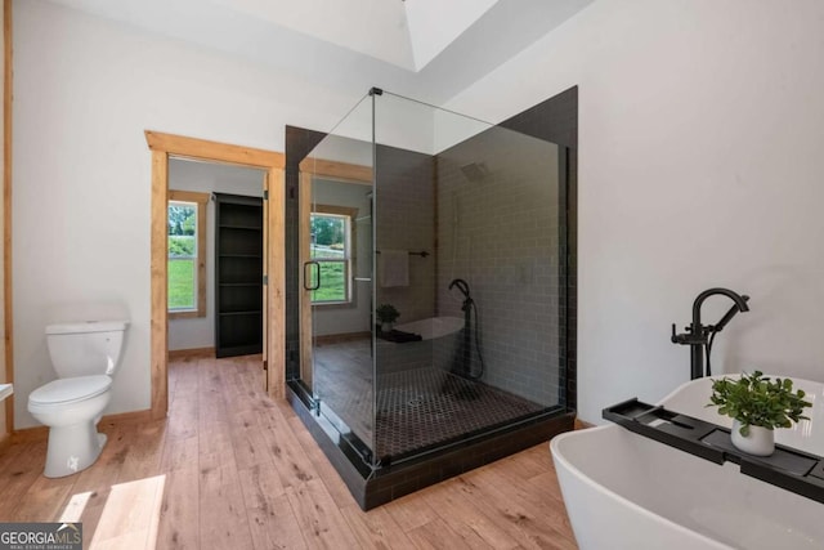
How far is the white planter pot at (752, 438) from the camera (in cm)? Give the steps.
Endpoints: (730, 434), (775, 445)
Actual size ≈ 12.3 cm
Size in pixels = sqrt((775 - 730)^2 + (445 - 434)^2) = 46 px
Focal length ≈ 360 px
Depth = focal length * actual size / size in pixels = 360 * 12.3 / 46 = 96.3 cm
